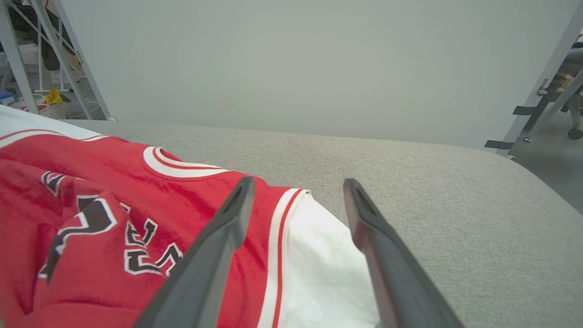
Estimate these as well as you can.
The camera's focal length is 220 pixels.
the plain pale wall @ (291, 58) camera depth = 52.7 centimetres
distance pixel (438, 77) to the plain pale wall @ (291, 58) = 33.3 centimetres
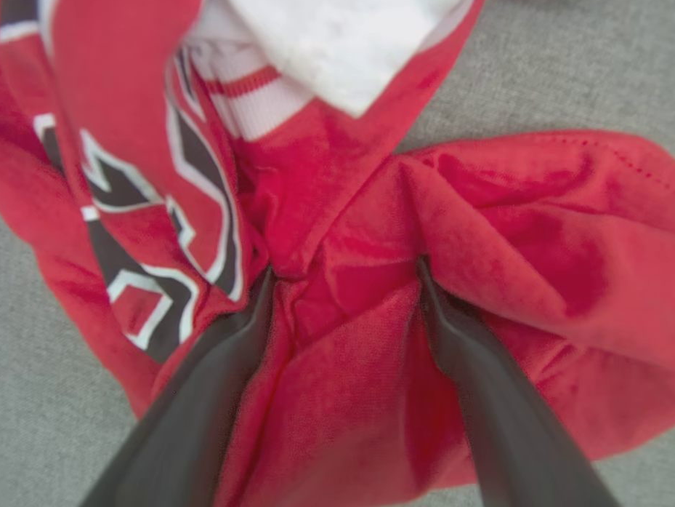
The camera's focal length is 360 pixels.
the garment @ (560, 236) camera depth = 8.1 centimetres
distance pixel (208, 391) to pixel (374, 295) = 4.6 centimetres
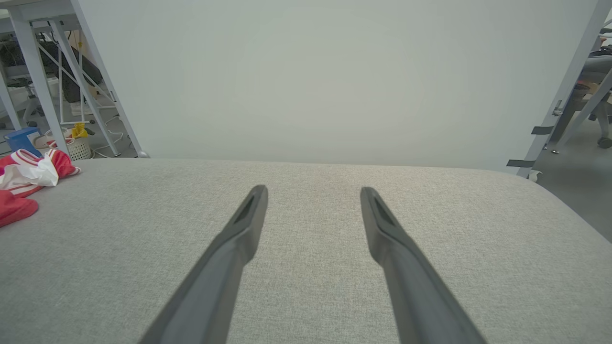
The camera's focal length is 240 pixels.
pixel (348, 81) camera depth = 56.2 centimetres
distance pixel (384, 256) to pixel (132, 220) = 37.5 centimetres
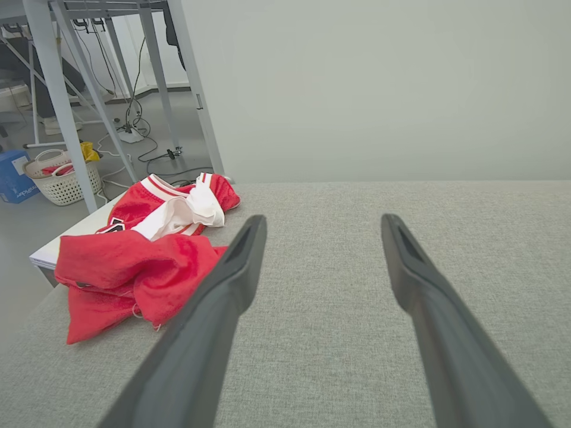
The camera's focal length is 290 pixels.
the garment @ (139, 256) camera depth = 26.2 centimetres
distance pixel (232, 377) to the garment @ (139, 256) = 12.8 centimetres
